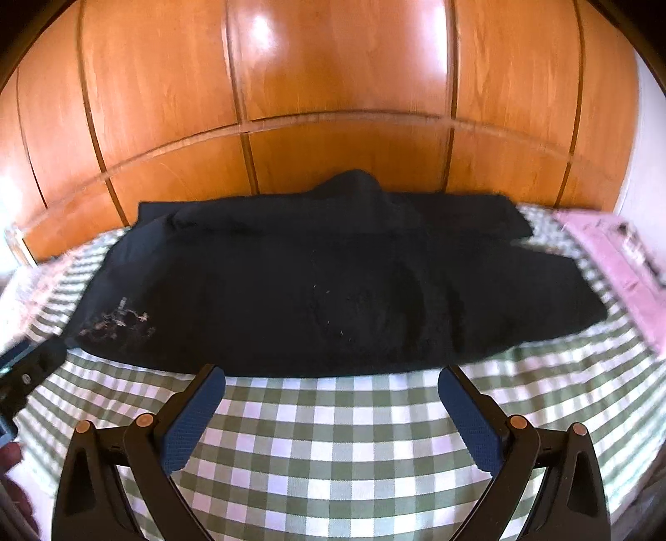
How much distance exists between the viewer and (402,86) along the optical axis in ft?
1.123

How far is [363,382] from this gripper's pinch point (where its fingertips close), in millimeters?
71

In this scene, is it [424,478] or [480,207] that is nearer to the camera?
[424,478]

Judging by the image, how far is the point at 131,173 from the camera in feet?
1.356

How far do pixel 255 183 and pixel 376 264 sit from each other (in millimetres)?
337

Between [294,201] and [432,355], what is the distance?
231mm

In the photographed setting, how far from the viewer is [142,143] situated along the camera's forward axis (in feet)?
1.225

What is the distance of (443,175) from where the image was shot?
0.460 meters

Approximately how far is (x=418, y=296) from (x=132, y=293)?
1.194ft

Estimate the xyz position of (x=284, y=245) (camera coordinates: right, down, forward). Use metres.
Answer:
(-0.055, -0.050, 0.300)

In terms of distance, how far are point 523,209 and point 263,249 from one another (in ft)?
1.744

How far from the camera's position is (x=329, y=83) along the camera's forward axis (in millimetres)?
343

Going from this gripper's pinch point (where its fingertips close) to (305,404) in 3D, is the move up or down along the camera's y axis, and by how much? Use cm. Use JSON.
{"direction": "down", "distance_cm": 4.9}

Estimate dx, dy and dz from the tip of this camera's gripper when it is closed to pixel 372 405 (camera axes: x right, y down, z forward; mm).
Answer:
(29, 49, 42)

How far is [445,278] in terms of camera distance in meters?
0.242

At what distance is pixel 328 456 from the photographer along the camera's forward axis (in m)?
0.146

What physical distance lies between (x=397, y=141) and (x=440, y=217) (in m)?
0.192

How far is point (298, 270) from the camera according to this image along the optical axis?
0.887ft

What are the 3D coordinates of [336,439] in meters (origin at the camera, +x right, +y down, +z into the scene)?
(0.004, 0.103, 0.154)

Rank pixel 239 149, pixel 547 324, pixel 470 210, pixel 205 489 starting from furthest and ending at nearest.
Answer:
pixel 239 149
pixel 470 210
pixel 547 324
pixel 205 489

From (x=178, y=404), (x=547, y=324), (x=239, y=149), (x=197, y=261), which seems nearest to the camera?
(x=178, y=404)

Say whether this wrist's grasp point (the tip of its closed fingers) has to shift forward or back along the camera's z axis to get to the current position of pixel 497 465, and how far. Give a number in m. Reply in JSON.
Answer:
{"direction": "back", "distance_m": 0.081}

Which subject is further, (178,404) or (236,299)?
(236,299)

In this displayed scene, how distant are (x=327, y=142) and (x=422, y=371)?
413 mm

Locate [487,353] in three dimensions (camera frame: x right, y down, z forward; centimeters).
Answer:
(13.4, 5.6, 18.7)

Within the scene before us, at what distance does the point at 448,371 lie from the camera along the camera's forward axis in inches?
3.70
